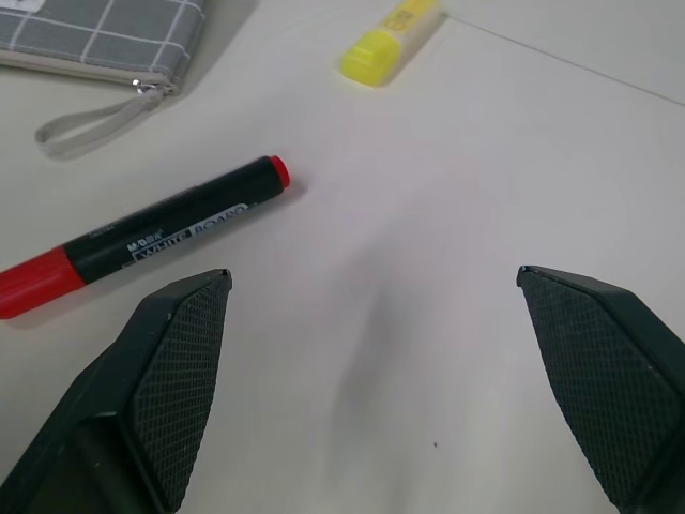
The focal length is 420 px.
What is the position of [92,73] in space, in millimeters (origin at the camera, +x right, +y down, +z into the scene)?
(-128, -96, 219)

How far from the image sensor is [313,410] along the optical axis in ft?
0.460

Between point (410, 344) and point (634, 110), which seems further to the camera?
point (634, 110)

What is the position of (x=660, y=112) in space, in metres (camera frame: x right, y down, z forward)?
(0.180, -0.080, 0.232)

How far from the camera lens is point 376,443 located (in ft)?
0.447

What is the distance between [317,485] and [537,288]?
88 millimetres

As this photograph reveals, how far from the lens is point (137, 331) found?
2.65 inches

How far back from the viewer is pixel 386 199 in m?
0.188

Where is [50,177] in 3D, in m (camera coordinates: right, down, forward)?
(-0.128, -0.035, 0.186)

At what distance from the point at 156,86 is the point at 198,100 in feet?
0.080

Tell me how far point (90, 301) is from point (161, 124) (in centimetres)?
9.3

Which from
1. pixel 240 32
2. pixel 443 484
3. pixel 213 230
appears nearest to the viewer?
pixel 443 484

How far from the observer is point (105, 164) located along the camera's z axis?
191 mm

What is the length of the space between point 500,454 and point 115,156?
0.654 ft

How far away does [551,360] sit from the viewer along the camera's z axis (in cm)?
8.7

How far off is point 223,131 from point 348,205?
7.4cm

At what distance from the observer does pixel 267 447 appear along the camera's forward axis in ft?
0.434

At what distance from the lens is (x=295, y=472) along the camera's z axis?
0.129m

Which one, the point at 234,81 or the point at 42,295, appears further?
the point at 234,81

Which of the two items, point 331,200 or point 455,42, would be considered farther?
point 455,42

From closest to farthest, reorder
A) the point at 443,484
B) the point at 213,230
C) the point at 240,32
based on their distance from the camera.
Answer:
the point at 443,484 < the point at 213,230 < the point at 240,32

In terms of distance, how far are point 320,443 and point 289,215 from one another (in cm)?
9.2

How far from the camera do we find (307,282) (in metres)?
0.165
